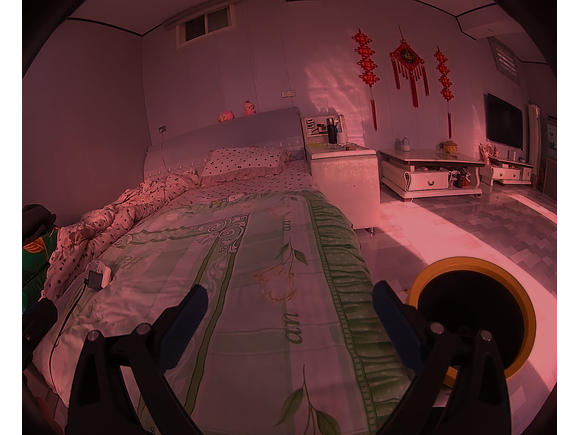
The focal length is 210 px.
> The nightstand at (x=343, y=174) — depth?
The camera is 127 cm from the nightstand at (x=343, y=174).
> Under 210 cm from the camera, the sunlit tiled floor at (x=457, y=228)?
yep
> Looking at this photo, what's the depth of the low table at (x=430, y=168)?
173 cm from the camera.
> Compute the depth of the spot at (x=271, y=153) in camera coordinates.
The depth is 169 cm.
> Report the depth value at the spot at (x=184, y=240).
I'd estimate 67 cm.
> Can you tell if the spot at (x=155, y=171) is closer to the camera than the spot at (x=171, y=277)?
nope
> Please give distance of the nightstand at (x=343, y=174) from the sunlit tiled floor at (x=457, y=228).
Approximately 110 cm.
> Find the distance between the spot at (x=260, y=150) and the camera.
Roughly 178 cm from the viewpoint.
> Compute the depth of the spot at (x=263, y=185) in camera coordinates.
Depth: 137 cm.
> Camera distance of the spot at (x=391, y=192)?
I'd estimate 213 cm.
